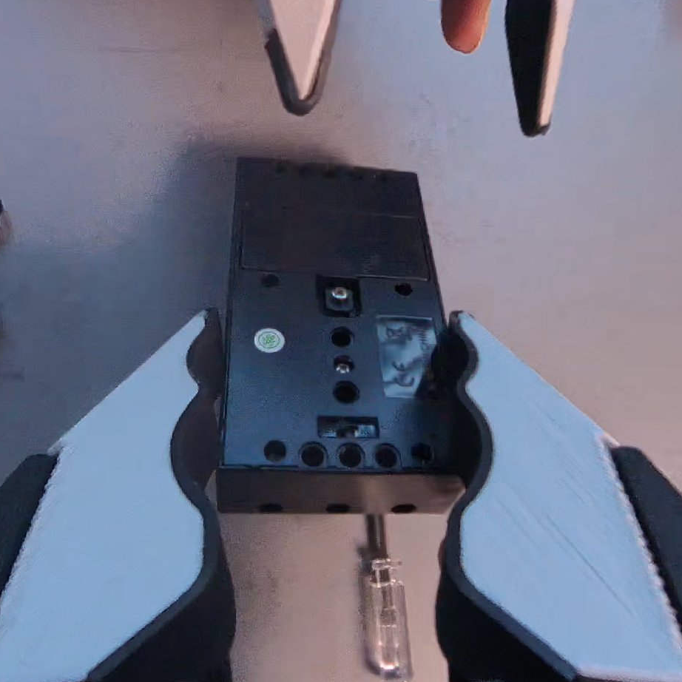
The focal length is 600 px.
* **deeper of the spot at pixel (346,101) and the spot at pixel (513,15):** The spot at pixel (346,101)
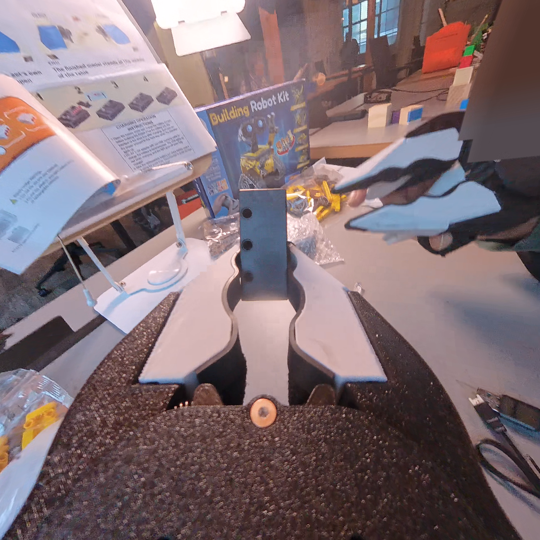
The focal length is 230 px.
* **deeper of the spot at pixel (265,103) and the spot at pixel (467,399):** The spot at pixel (265,103)
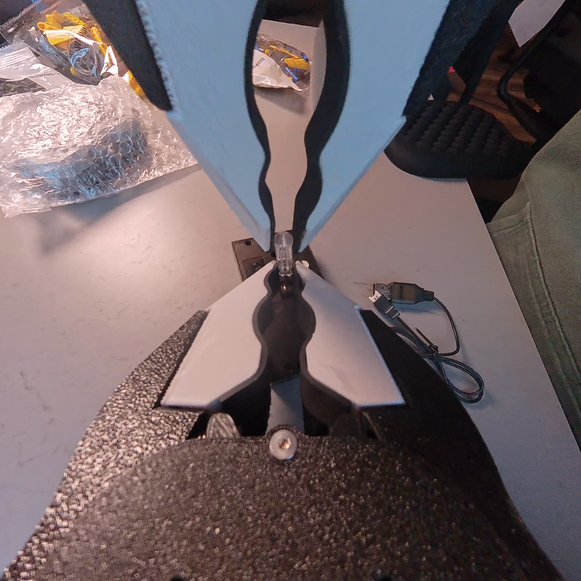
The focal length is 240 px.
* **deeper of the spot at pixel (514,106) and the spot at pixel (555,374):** The spot at pixel (514,106)
